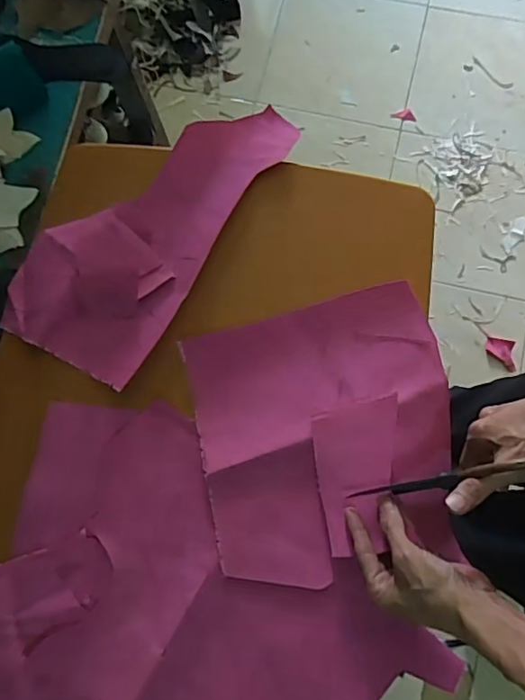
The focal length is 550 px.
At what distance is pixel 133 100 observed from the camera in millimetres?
1254

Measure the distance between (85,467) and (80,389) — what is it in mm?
90

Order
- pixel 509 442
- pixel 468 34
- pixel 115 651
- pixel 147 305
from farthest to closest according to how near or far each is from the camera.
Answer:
pixel 468 34 > pixel 147 305 > pixel 115 651 > pixel 509 442

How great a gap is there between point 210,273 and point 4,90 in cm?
47.1

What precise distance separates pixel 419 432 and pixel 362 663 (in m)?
0.24

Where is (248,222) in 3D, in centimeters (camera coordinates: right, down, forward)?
(-1.6, -15.1, 65.6)

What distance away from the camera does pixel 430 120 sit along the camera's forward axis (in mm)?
1489

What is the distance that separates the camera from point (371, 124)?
150.6 cm

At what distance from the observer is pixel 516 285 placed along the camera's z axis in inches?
53.97

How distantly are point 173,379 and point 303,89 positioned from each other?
3.951ft

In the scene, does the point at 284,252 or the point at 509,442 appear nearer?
the point at 509,442

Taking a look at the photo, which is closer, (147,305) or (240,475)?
(240,475)

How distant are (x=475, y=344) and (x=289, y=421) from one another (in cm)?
90.1

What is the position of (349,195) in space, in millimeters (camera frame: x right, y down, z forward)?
(104, -184, 655)

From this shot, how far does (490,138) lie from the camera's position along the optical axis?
1.47 metres

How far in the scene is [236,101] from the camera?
1556 millimetres

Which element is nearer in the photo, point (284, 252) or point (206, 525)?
point (206, 525)

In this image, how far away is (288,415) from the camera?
594 mm

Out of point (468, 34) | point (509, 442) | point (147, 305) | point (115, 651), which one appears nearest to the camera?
point (509, 442)

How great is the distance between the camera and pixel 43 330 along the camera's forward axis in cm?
64.7

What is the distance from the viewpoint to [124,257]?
656 millimetres

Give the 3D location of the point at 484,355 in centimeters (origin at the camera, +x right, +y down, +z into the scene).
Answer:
(54.0, 1.4, 132.7)
